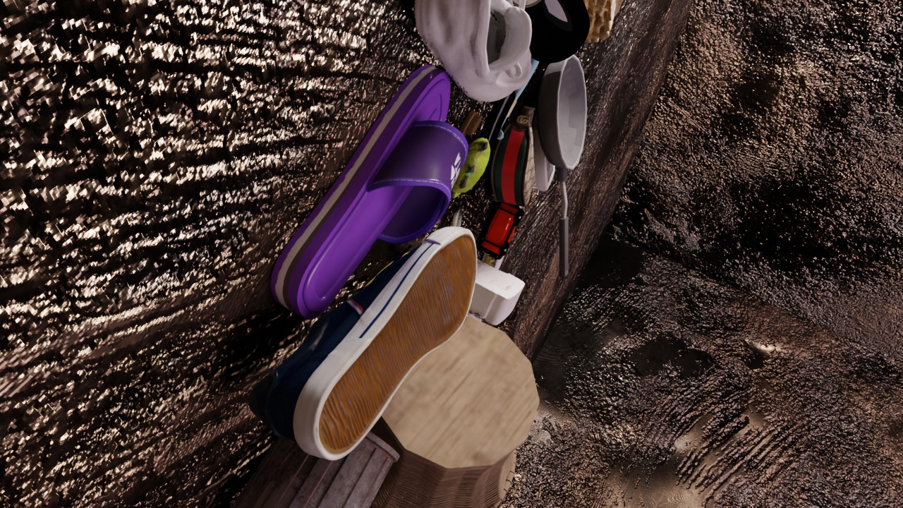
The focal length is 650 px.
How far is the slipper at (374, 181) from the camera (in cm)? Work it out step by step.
Edge pixels: (448, 75), (282, 306)
Actual size across the line of sight ≈ 25.8 cm
Size in pixels = √((448 − 282)² + (306 − 75)²) = 284 px
Distance = focal length × actual size / size in pixels = 650 × 25.8 / 284 = 59.0 cm
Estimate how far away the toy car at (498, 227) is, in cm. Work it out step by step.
Edge pixels: (511, 204), (488, 255)
Actual size across the line of sight ≈ 9.3 cm
Size in pixels = √((511 − 488)² + (255 − 204)²) = 56 px
Distance = focal length × actual size / size in pixels = 650 × 9.3 / 56 = 107.9 cm
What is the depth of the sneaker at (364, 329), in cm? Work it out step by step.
Edge pixels: (469, 230), (280, 436)
Actual size across the line of sight ≈ 26.5 cm
Size in pixels = √((469 − 280)² + (436 − 230)²) = 280 px
Distance = focal length × actual size / size in pixels = 650 × 26.5 / 280 = 61.5 cm
